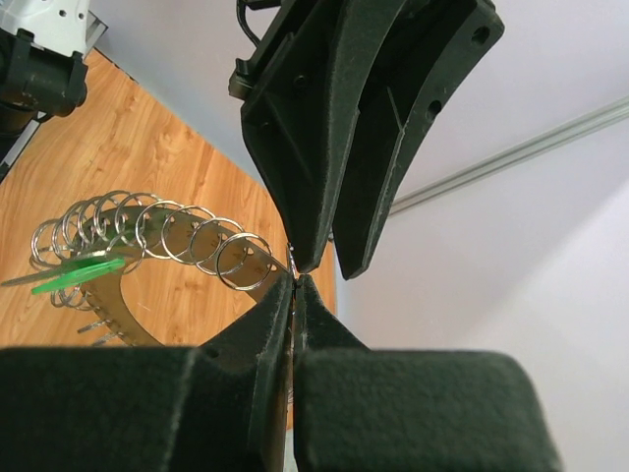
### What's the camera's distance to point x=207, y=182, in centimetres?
74.2 centimetres.

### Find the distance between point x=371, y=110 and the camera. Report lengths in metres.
Depth: 0.170 metres.

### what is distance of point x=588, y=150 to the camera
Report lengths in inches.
The camera is 31.1 inches from point x=588, y=150.

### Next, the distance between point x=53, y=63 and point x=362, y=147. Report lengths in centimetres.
roughly 37.7 centimetres

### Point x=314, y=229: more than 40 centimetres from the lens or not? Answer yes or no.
no

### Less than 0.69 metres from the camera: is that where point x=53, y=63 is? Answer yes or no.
yes

